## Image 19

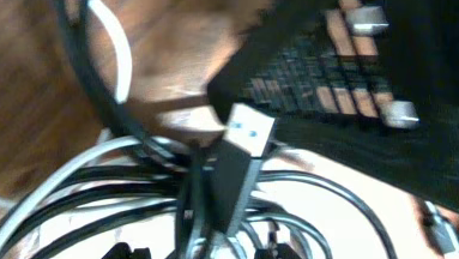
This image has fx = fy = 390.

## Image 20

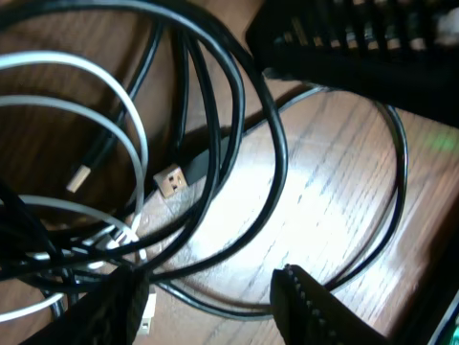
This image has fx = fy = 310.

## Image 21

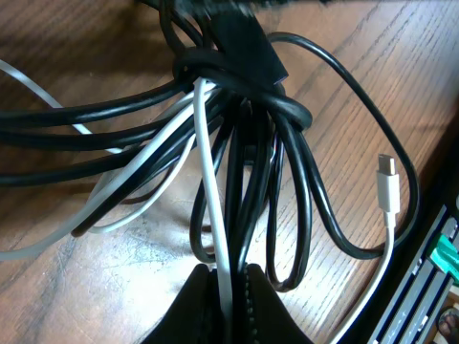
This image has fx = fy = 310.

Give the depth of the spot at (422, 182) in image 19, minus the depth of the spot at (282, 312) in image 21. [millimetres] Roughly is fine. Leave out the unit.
20

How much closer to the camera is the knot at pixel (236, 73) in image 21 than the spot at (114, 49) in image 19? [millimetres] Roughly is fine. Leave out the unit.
52

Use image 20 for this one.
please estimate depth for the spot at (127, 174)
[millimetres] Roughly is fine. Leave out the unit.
140

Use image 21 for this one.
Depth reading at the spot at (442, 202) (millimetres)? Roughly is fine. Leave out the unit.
247

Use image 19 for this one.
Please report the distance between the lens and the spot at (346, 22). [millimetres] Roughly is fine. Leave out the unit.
82

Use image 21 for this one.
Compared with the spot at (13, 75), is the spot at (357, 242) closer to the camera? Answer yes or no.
no

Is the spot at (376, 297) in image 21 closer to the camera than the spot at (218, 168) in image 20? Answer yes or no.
no

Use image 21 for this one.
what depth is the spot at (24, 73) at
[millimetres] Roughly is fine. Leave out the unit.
139

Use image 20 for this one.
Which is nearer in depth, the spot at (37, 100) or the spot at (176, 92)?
spot at (37, 100)

